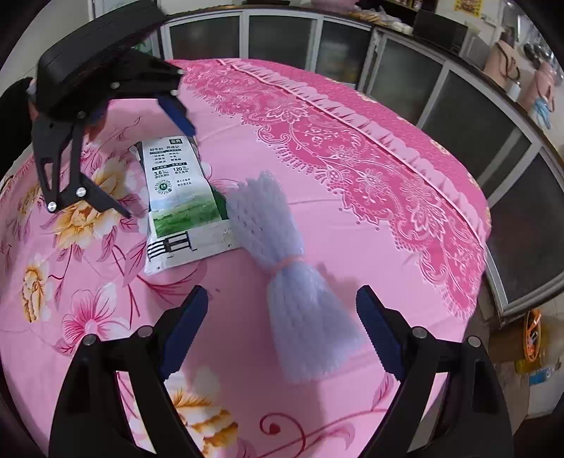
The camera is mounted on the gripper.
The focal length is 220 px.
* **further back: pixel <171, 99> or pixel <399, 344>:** Pixel <171, 99>.
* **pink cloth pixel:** <335, 246>
